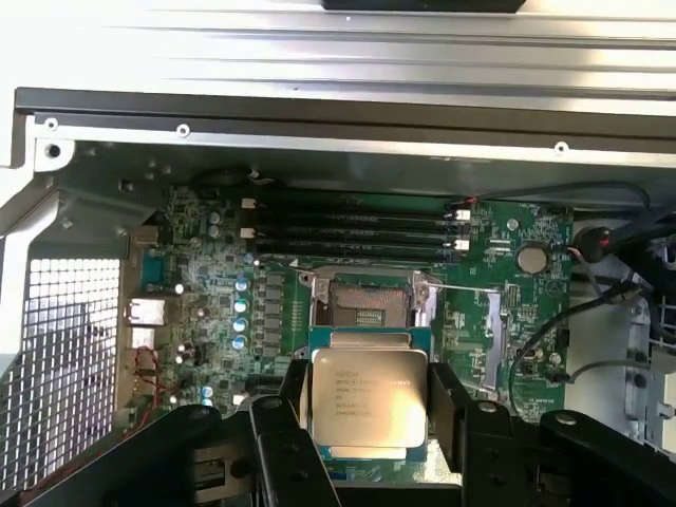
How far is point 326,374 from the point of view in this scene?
14.2 cm

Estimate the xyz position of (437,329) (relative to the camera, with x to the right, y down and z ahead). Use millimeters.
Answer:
(73, 52, 304)

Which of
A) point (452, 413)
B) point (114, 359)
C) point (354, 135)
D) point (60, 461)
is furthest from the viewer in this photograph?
point (114, 359)

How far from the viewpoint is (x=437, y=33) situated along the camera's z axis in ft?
1.08

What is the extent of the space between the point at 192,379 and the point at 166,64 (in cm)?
25.2

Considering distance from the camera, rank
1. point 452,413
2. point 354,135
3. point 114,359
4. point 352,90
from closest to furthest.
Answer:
point 452,413, point 354,135, point 114,359, point 352,90

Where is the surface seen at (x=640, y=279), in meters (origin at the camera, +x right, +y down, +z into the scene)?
(0.230, 0.016, 0.312)

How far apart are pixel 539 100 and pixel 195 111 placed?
28.4cm

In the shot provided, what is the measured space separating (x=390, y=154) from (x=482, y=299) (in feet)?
0.61

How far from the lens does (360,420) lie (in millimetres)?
141

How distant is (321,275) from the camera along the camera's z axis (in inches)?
11.94

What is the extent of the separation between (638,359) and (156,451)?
0.35m

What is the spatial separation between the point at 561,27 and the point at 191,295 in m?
0.36

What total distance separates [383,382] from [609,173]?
15.9cm

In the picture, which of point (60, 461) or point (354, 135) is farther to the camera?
point (60, 461)

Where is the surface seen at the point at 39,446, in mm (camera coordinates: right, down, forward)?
(-144, 91, 199)

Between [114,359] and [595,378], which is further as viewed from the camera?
[595,378]

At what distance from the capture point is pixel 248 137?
0.507ft

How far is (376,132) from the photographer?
15.2 centimetres

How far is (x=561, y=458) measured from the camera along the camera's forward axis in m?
0.09

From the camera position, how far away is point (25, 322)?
18.5 centimetres

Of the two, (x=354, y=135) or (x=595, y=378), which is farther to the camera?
(x=595, y=378)

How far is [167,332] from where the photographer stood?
30.3 centimetres
